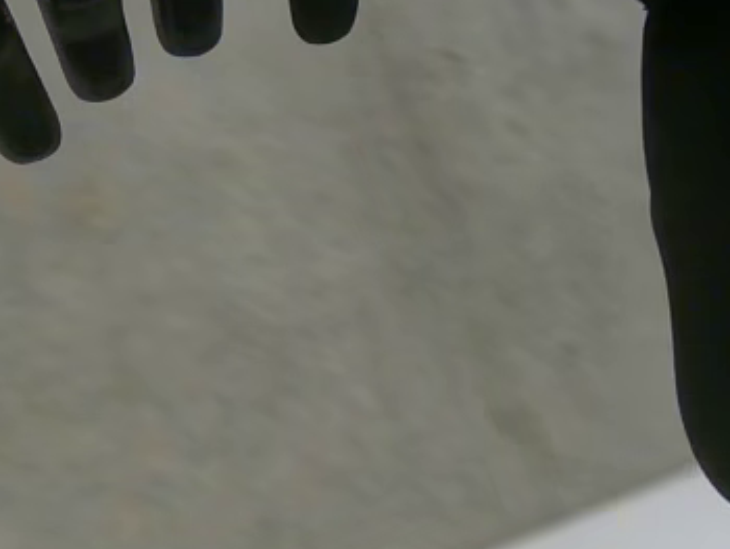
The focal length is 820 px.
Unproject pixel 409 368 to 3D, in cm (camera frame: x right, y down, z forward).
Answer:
(3.9, 8.2, 70.4)

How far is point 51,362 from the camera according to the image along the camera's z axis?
25.91 inches

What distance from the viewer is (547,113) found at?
0.72 meters

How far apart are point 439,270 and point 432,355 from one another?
74mm

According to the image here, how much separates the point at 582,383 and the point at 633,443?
0.08 metres

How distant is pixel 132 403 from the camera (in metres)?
0.67

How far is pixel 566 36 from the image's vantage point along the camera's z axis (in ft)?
2.37

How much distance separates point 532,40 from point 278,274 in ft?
0.96

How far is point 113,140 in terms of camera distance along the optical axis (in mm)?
663

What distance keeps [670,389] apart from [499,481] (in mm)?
180

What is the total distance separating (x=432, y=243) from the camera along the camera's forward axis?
0.71m

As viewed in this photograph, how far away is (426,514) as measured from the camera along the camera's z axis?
708 mm

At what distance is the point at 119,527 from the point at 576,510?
1.324 ft

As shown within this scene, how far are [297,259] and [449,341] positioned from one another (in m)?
0.15

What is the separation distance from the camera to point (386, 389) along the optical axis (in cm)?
70.1

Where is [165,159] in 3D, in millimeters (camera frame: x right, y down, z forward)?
(-161, -91, 670)

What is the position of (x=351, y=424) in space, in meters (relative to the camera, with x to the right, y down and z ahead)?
(-0.012, 0.130, 0.697)

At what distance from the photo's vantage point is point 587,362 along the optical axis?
73.0cm
